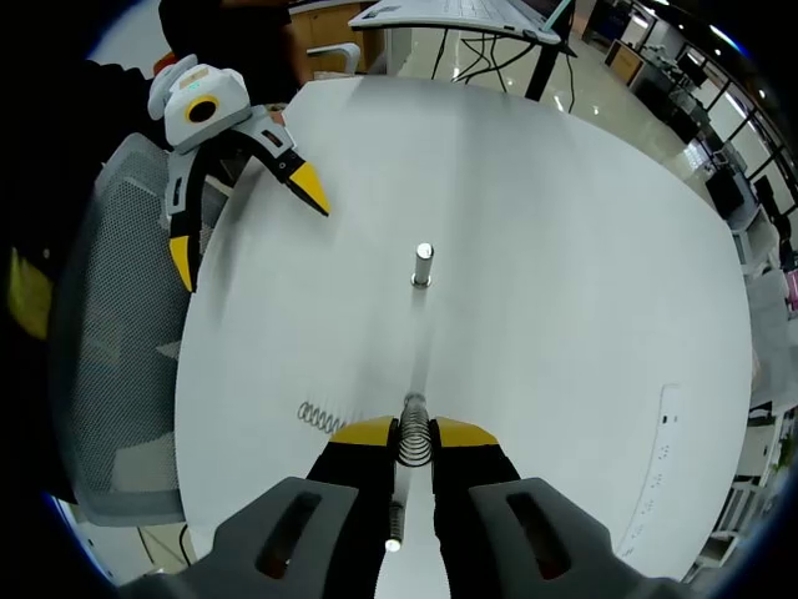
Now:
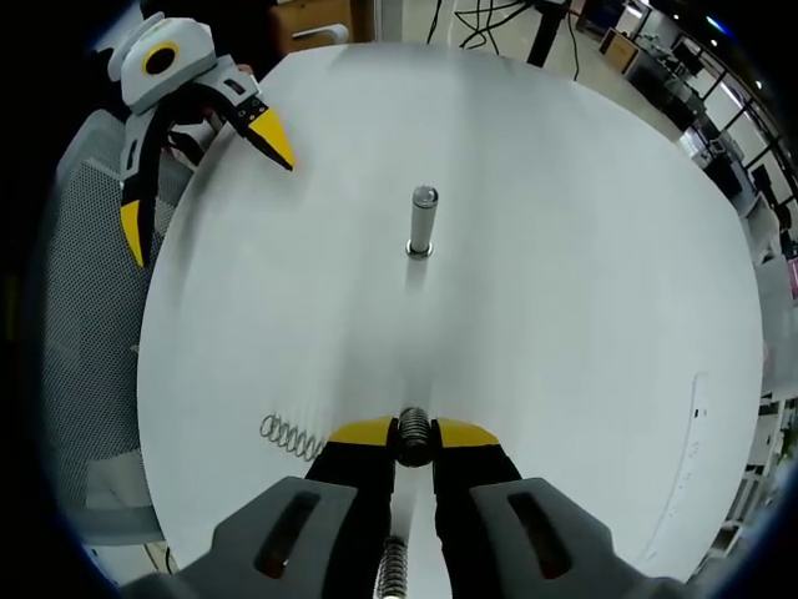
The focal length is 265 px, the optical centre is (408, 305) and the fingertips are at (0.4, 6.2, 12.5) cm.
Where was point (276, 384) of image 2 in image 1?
[303, 382]
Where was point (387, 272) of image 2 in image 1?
[396, 299]
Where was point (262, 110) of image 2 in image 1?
[300, 163]
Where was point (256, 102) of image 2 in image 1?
[293, 156]
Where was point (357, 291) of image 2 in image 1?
[373, 312]
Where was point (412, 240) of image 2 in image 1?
[415, 274]
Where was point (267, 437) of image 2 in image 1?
[302, 419]
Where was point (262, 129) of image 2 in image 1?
[302, 181]
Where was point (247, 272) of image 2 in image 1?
[284, 294]
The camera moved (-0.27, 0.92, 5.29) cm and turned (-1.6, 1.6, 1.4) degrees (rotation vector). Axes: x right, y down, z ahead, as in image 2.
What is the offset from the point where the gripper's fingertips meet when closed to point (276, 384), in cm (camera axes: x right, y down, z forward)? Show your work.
Match in image 1: (303, 382)
Lens distortion: too large to triangulate
Depth by eye ≈ 14.6 cm
Right of the camera ≈ -8.3 cm
Down from the camera ≈ 5.0 cm
Offset = (right, down, depth) - fingertips = (-8.3, 5.0, 14.6) - (0.4, 6.2, 12.5) = (-8.7, -1.2, 2.1) cm
Between the fingers? no
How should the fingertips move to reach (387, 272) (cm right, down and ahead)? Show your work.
Match in image 1: (396, 299)
Lens distortion: small
Without the rotation = (396, 299) rotated by (1.6, -1.6, -1.4) degrees = (388, 292)
Disparity in y = 292 - 272 = 20 px
Pixels from centre = 292 - 305 = -13 px
Depth = (focal length × move down - pixels from centre × move ahead) / disparity = (265 × 0.92 - (-13) × 5.29) / 20 = (243.8 - (-68.77)) / 20 = 312.57 / 20 = 15.6 cm
Right of the camera = (x - centre x) × depth / focal length = (387 - 408) × 15.6 / 265 = -1.2 cm
Down from the camera = (y - centre y) × depth / focal length = (272 - 305) × 15.6 / 265 = -1.9 cm
Offset = (right, down, depth) - fingertips = (-1.2, -1.9, 15.6) - (0.4, 6.2, 12.5) = (-1.6, -8.1, 3.1) cm
Between the fingers? no
